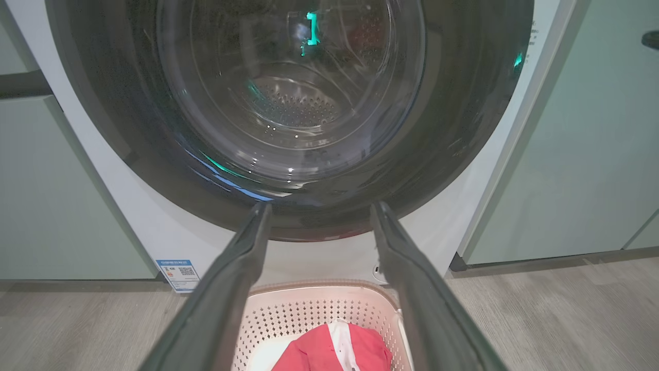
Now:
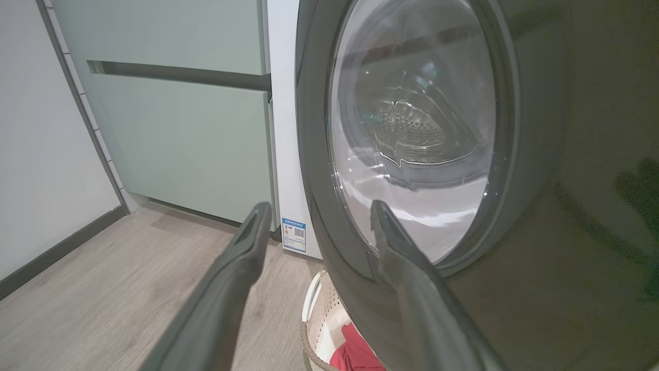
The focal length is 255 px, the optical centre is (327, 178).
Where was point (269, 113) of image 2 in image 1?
[66, 124]
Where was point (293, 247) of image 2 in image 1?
[188, 288]
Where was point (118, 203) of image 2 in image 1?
out of view
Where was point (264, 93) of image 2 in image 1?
[46, 98]
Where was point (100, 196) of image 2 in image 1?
out of view
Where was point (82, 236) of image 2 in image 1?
out of view
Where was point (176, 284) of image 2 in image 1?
out of view
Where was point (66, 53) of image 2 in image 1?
out of view
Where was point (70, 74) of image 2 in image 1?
out of view
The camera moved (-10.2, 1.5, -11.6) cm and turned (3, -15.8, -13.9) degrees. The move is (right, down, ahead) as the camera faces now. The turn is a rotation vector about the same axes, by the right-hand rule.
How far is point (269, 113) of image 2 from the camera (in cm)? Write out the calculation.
Match in image 1: (66, 124)
Lens distortion: too large to triangulate
Depth ≈ 52.4 cm
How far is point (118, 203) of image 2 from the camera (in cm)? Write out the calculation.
Match in image 1: out of view, so can't triangulate
Depth ≈ 86.5 cm
